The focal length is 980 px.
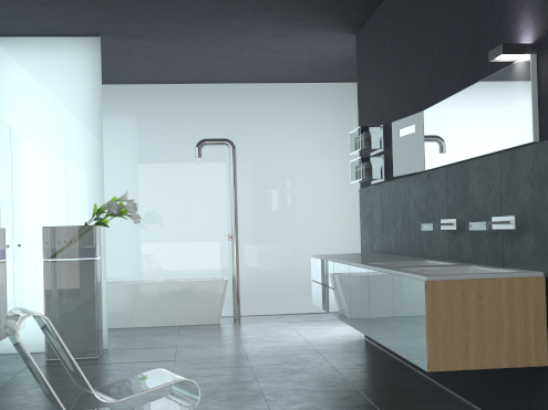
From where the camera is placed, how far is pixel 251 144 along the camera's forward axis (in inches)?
627

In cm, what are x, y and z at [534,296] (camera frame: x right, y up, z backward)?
(154, -54, -573)

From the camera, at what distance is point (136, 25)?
11.5m

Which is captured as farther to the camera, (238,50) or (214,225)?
(214,225)

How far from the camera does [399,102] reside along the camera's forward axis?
9772 millimetres

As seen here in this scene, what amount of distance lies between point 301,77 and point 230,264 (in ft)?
10.5

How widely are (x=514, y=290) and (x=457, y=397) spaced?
2.29m

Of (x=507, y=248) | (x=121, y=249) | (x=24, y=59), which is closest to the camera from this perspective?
(x=507, y=248)

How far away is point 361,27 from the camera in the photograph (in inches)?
462

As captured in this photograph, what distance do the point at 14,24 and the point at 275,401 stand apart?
18.9 feet

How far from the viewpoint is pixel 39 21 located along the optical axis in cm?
1114

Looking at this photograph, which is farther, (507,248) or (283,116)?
(283,116)

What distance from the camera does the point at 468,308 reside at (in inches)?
224

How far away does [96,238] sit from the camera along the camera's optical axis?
36.8ft

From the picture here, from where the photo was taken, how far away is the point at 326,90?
16055 millimetres

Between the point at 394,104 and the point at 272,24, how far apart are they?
2256 mm

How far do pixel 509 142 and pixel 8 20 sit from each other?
6756 millimetres

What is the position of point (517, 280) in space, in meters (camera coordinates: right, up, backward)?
(1.44, -0.45, -5.73)

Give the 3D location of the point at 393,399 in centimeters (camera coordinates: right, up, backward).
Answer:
(95, -155, -777)

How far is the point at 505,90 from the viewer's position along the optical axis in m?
6.31

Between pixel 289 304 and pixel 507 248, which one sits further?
pixel 289 304

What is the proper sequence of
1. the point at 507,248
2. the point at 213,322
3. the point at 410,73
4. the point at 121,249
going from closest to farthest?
the point at 507,248 → the point at 410,73 → the point at 213,322 → the point at 121,249

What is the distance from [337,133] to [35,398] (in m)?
8.62
